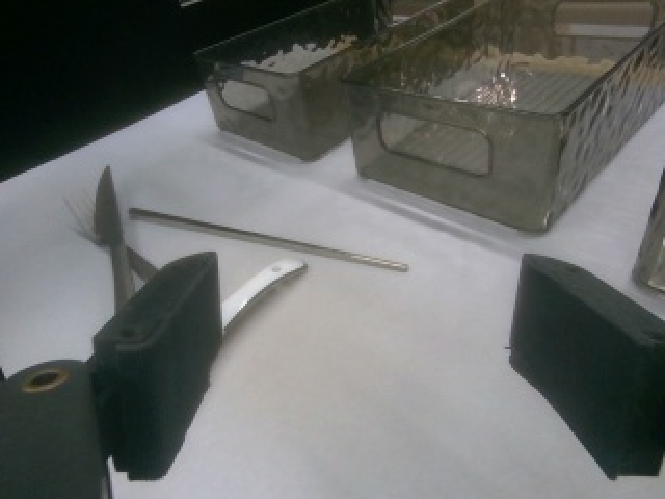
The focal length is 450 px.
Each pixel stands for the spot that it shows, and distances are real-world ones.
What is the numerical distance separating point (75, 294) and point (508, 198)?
0.943 feet

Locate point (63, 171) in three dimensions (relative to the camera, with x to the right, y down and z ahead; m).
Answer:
(-0.279, -0.081, 0.461)

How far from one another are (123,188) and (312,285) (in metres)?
0.242

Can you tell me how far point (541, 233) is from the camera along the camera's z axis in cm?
27.3

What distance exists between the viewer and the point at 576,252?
0.841ft

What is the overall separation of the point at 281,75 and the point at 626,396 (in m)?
0.330

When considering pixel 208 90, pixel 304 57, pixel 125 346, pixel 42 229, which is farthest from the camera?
pixel 304 57

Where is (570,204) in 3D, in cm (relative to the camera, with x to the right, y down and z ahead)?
(14.8, -2.8, 28.3)

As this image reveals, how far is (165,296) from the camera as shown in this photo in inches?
3.12

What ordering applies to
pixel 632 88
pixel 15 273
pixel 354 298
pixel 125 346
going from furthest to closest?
pixel 15 273 > pixel 632 88 > pixel 354 298 > pixel 125 346

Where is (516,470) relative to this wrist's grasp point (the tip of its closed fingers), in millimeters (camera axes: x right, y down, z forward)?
(64, 79, 62)

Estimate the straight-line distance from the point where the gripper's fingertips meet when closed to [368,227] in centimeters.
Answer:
19.6

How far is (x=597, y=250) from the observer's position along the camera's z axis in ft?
0.836

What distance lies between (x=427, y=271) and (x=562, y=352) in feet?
0.600

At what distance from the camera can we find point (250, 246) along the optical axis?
313mm

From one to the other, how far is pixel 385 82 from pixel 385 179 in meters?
0.076

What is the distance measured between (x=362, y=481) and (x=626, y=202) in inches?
9.16

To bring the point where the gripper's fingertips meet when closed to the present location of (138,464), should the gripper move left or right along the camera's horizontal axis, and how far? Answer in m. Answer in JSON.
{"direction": "left", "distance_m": 0.038}

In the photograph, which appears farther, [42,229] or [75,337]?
[42,229]

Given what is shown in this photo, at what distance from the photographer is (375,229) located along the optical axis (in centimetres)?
30.3

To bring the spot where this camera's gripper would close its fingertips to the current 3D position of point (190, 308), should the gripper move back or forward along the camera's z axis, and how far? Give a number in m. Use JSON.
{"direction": "back", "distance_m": 0.032}

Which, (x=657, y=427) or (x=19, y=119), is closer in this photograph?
(x=657, y=427)

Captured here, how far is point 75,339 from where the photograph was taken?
271 mm

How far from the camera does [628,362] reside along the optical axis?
0.067 metres

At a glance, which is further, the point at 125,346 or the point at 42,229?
the point at 42,229

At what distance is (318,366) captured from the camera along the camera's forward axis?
227 mm

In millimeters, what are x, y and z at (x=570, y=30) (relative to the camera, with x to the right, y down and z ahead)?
(223, -206, 424)
